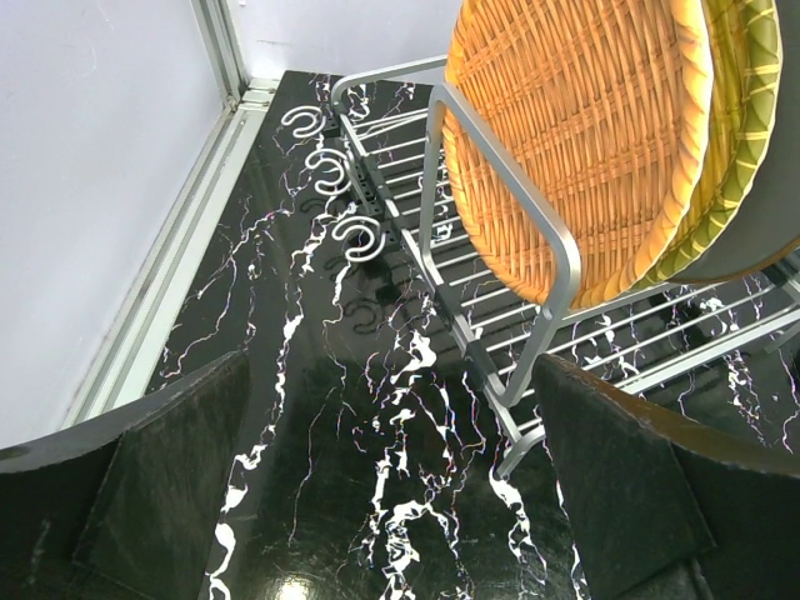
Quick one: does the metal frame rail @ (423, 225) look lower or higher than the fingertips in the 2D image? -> Higher
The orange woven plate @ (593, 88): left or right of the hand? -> Right
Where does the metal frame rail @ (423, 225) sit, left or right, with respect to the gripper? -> Right
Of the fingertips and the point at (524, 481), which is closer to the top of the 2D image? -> The fingertips
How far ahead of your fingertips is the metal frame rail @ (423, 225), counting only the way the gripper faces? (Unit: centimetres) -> 21.6 cm
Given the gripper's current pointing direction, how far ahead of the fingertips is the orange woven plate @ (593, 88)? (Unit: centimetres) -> 12.4 cm
